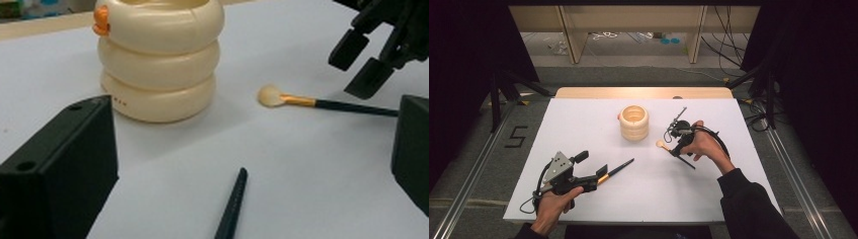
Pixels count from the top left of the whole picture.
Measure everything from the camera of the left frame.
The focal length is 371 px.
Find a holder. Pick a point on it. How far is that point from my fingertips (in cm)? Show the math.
Where the fingertips would meet: at (257, 114), depth ~ 11.4 cm
Holder: at (158, 46), depth ~ 26.8 cm
Forward = object depth - fingertip depth = 26.8 - 11.4 = 15.4 cm
Right of the fingertips ~ -5.8 cm
Down from the fingertips ~ -3.9 cm
Total distance = sqrt(forward**2 + right**2 + down**2) = sqrt(15.4**2 + (-5.8)**2 + (-3.9)**2) = 16.9 cm
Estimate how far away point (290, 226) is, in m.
0.243
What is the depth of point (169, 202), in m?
0.246
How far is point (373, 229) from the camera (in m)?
0.248
